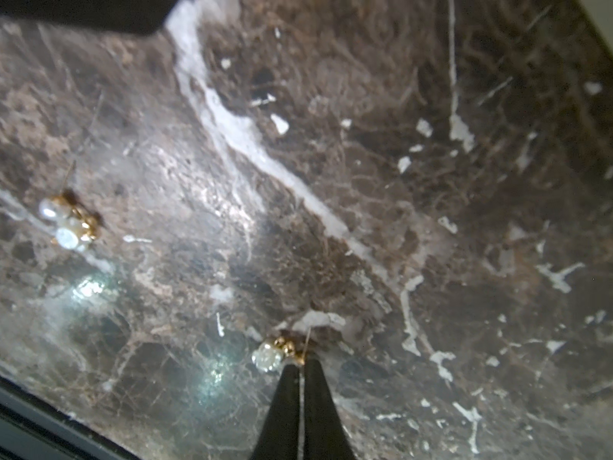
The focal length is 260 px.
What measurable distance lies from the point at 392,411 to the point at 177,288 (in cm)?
10.0

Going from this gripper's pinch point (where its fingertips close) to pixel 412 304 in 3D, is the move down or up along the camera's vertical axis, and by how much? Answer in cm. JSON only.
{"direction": "up", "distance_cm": 2.5}

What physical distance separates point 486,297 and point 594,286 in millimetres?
34

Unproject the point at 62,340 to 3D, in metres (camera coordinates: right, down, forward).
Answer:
(-0.104, 0.044, 0.107)

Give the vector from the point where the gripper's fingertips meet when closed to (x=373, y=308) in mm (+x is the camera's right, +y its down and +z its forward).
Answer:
(26, -23, -1)

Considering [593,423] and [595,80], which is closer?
[595,80]

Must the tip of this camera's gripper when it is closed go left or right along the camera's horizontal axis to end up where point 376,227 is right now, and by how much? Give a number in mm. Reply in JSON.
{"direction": "right", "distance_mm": 24}

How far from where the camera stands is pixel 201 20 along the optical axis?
6.9 cm

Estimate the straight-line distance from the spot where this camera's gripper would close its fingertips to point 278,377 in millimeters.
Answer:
17

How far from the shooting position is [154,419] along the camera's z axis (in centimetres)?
11.9

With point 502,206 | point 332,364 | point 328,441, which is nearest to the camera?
point 328,441

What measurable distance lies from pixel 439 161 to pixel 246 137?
58 mm

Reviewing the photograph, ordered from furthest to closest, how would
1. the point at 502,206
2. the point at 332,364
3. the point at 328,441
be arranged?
the point at 332,364 → the point at 502,206 → the point at 328,441

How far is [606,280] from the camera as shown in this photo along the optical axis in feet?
0.29

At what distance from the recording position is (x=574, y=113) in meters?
0.07

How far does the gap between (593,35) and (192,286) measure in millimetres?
136

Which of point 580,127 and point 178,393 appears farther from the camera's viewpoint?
point 178,393

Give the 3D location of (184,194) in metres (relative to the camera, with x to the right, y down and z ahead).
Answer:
(-0.041, -0.011, 0.084)

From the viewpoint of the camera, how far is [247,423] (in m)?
0.12

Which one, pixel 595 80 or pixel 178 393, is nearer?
pixel 595 80

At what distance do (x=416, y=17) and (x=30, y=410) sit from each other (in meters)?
0.21

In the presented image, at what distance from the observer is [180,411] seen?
4.60 inches

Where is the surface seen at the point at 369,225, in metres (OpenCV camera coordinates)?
(0.021, -0.001, 0.085)

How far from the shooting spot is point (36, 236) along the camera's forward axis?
9.1 centimetres

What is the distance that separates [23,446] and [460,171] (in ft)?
0.75

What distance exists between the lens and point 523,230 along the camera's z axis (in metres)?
0.08

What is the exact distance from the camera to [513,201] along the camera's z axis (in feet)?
0.26
